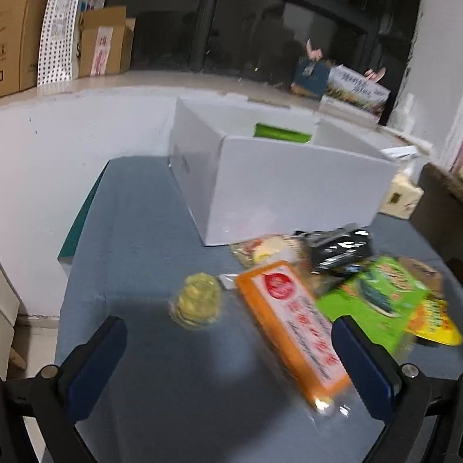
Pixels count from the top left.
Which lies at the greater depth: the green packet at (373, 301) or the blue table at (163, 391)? the green packet
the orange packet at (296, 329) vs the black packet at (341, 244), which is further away the black packet
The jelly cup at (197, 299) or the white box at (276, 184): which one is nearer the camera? the jelly cup
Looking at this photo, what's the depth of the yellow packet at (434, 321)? 8.1 inches
